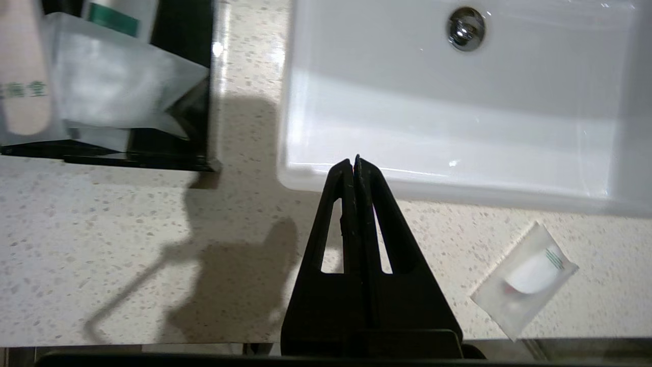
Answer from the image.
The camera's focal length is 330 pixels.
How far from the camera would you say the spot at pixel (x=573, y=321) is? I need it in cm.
I'd estimate 33.1 centimetres.
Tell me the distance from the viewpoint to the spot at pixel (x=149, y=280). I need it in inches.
Maybe 9.9 inches.
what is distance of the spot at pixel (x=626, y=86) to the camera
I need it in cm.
About 43.7 centimetres from the camera.
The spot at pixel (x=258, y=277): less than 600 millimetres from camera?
Yes
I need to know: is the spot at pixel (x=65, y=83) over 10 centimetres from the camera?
Yes
